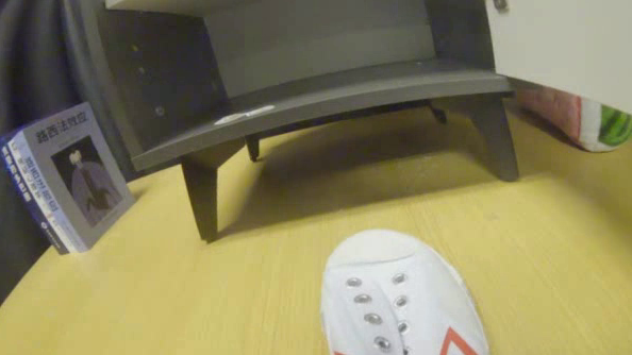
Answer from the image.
Question: What distance separates the surface at (88, 196) from the camera in m? No need to be exact. Digits only.
Answer: 0.51

Question: Tell me how far into the scene the surface at (210, 251) sits, measured from the camera. In m, please. No need to be exact. Digits only.
Answer: 0.35

Question: Please determine how far apart the surface at (88, 196) and the surface at (583, 116) are. In m, please. No need to be exact. Digits only.
Answer: 0.75

Question: Along the optical axis, what's the offset from the surface at (402, 282) to the surface at (121, 337) in m? No need to be exact. Digits only.
Answer: 0.07

Question: depth from camera for the surface at (281, 309)
In m, please. No need to be exact. Digits only.
Answer: 0.24

Question: Between the surface at (282, 257) and the surface at (583, 116), which is at greater depth?
Answer: surface at (583, 116)

